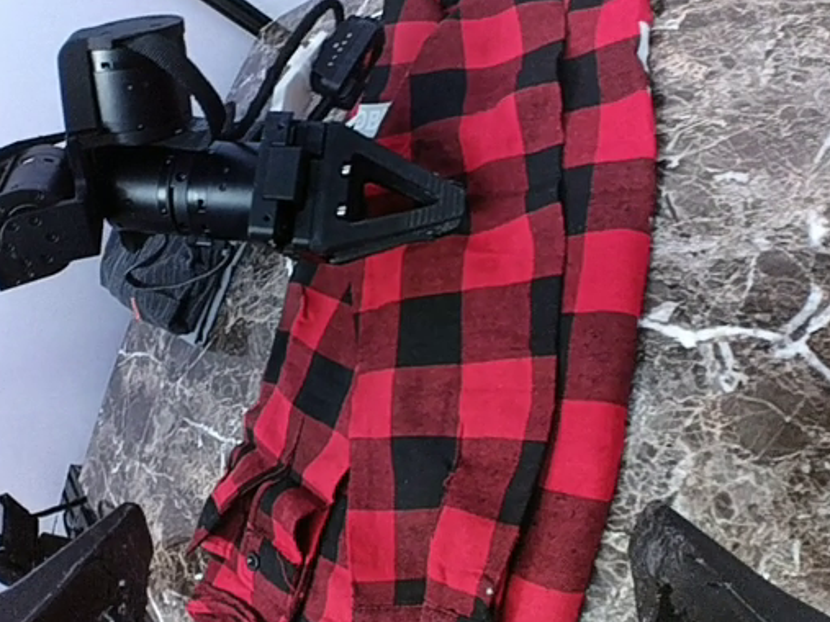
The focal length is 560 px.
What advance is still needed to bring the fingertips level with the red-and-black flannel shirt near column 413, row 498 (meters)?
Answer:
0.116
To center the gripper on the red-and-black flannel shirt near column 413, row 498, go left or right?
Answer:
right
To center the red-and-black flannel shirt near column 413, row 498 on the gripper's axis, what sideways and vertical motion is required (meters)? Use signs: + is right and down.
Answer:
(0.011, 0.125)
